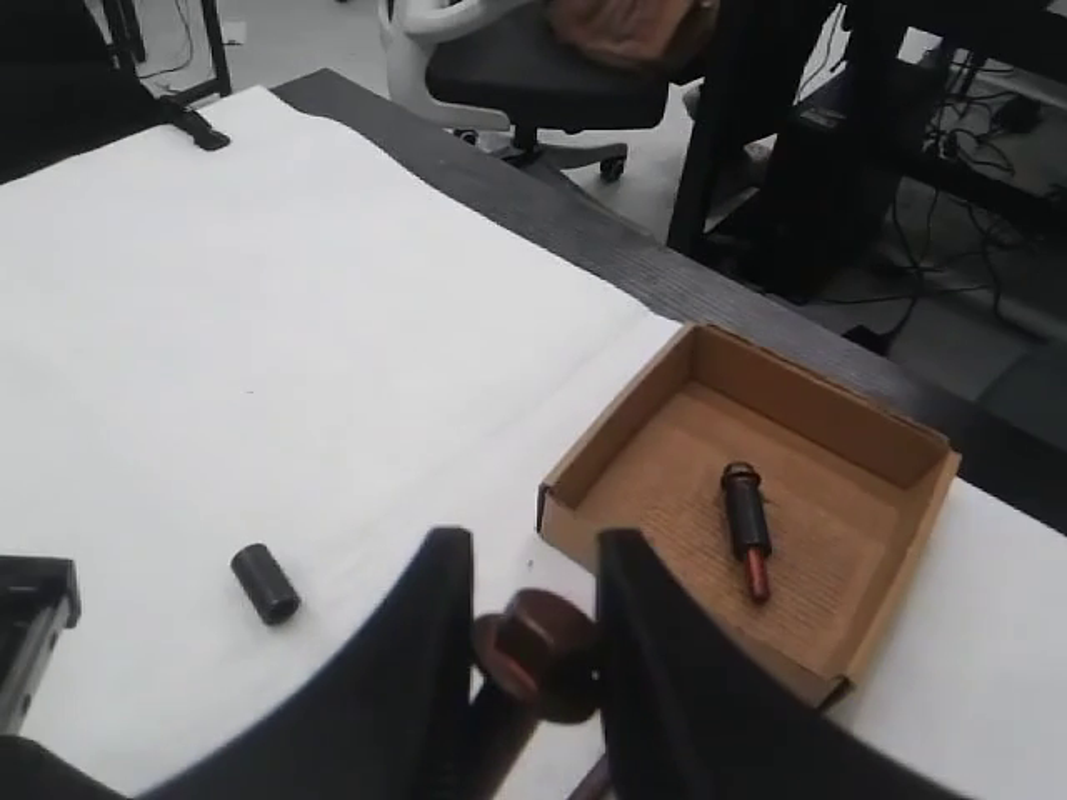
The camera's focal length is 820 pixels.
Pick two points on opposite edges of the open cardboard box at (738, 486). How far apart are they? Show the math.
True size ≈ 15.7 cm
Edge pixels: (608, 407), (907, 589)
Size in pixels = √((907 - 608)² + (589 - 407)²) = 350 px
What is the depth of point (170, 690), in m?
0.343
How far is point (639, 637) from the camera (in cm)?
8.8
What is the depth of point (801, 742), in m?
0.069
